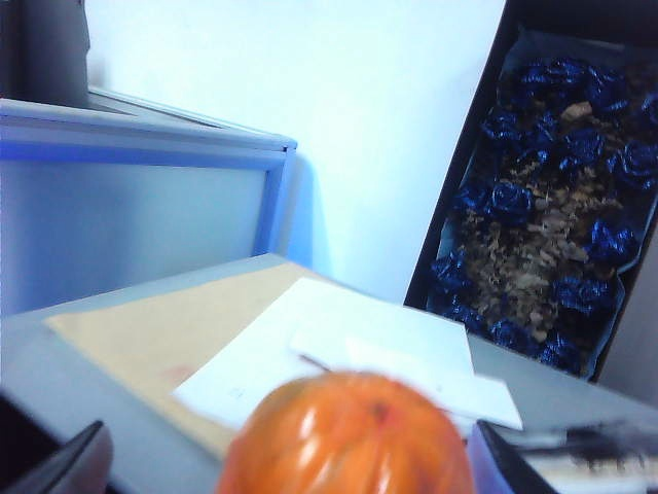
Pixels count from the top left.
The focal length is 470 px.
- Is the brown envelope at column 154, row 339 found on the right side of the jaws from the camera's view?
A) Yes
B) No
- B) No
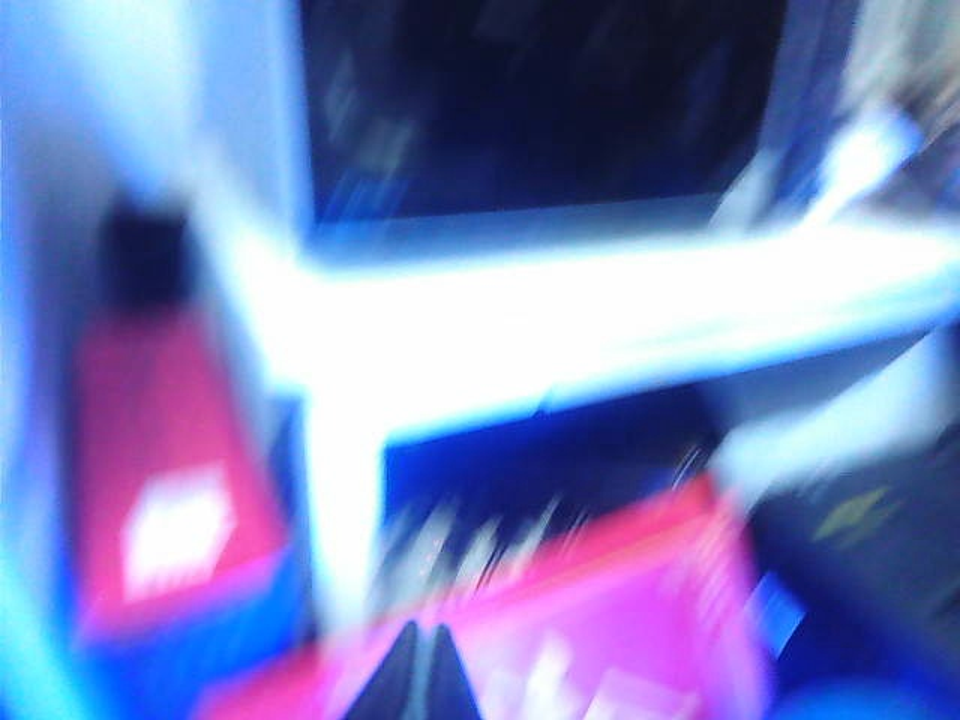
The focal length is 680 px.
- Is the pink box at column 600, row 615 found on the right side of the jaws from the camera's view?
A) No
B) Yes
- B) Yes
